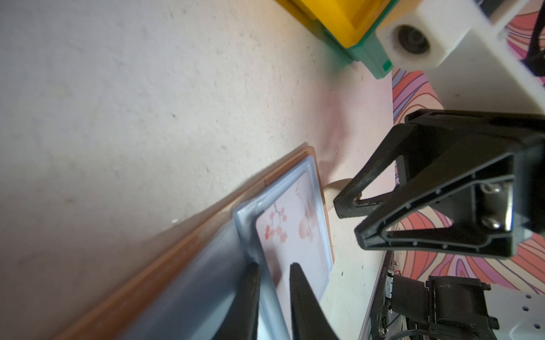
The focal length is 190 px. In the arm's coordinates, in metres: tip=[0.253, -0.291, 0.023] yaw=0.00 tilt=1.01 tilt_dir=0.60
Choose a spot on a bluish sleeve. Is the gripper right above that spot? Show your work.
Bluish sleeve: at (245, 233)
Spot straight below the gripper: (262, 270)
Error right in the image: about -0.011 m
Error up in the image: about 0.020 m
Image right, in the arm's axes = (cos(yaw), sin(yaw)) = (cos(0.00), sin(0.00)) = (1.000, 0.000)
Image up, in the arm's axes = (-sin(yaw), cos(yaw)) = (0.000, 1.000)
Move = error right * image right + error up * image up = -0.011 * (1.000, 0.000) + 0.020 * (0.000, 1.000) = (-0.011, 0.020) m
Goal = tip + move = (0.253, -0.291) + (-0.011, 0.020) = (0.242, -0.271) m
Length of the move = sqrt((-0.011)^2 + 0.020^2) = 0.023 m
Lined up (within 0.02 m)? 0.023 >= 0.02, so no
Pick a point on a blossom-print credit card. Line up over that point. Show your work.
Blossom-print credit card: at (295, 235)
Spot straight below the gripper: (262, 270)
Error right in the image: about 0.032 m
Error up in the image: about 0.009 m
Image right, in the arm's axes = (cos(yaw), sin(yaw)) = (cos(0.00), sin(0.00)) = (1.000, 0.000)
Image up, in the arm's axes = (-sin(yaw), cos(yaw)) = (0.000, 1.000)
Move = error right * image right + error up * image up = 0.032 * (1.000, 0.000) + 0.009 * (0.000, 1.000) = (0.032, 0.009) m
Goal = tip + move = (0.253, -0.291) + (0.032, 0.009) = (0.285, -0.282) m
Length of the move = sqrt(0.032^2 + 0.009^2) = 0.033 m
Lined up already (within 0.02 m)? 0.033 >= 0.02, so no
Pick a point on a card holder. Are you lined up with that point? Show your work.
Card holder: at (182, 250)
Spot straight below the gripper: (262, 270)
Error right in the image: about -0.040 m
Error up in the image: about 0.021 m
Image right, in the arm's axes = (cos(yaw), sin(yaw)) = (cos(0.00), sin(0.00)) = (1.000, 0.000)
Image up, in the arm's axes = (-sin(yaw), cos(yaw)) = (0.000, 1.000)
Move = error right * image right + error up * image up = -0.040 * (1.000, 0.000) + 0.021 * (0.000, 1.000) = (-0.040, 0.021) m
Goal = tip + move = (0.253, -0.291) + (-0.040, 0.021) = (0.213, -0.270) m
Length of the move = sqrt((-0.040)^2 + 0.021^2) = 0.045 m
Lined up (within 0.02 m)? 0.045 >= 0.02, so no
